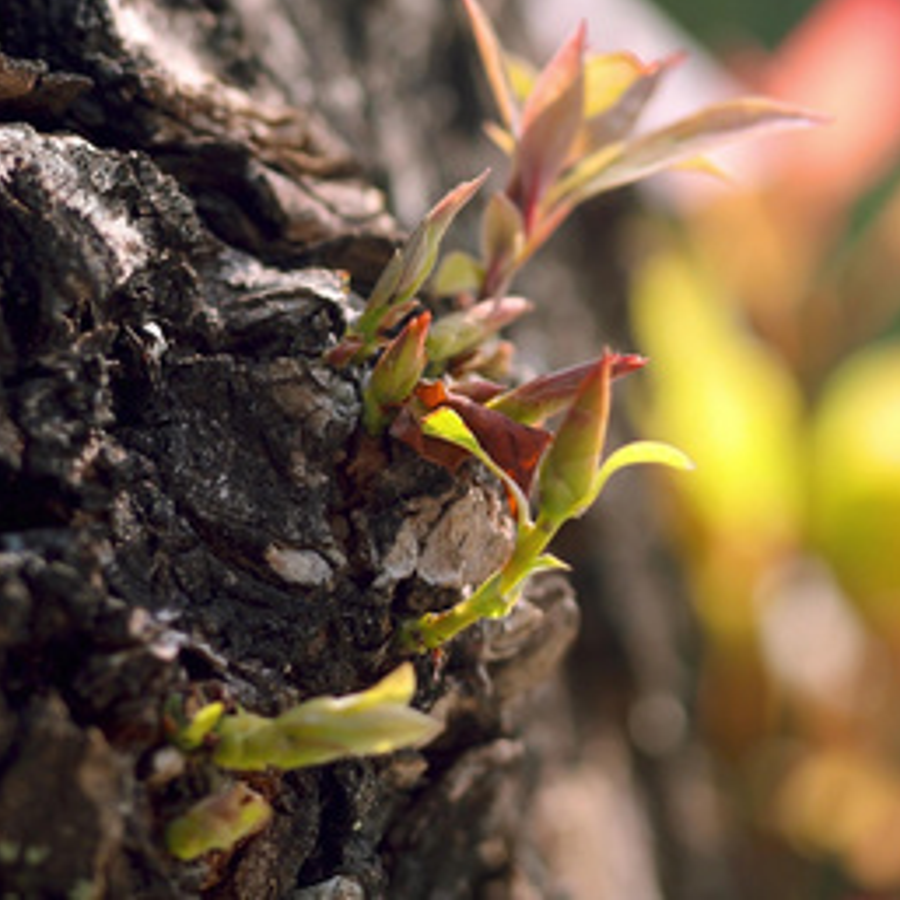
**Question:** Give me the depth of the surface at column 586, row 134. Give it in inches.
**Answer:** ~6.6 in

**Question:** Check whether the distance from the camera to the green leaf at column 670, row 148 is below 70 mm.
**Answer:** nope

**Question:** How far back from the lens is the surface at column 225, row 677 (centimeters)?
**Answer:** ~15.4 cm

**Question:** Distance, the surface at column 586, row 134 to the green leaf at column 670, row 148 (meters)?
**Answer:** ~0.007 m

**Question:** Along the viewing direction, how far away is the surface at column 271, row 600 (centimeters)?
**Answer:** ~15.9 cm

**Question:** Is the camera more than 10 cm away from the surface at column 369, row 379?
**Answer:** yep

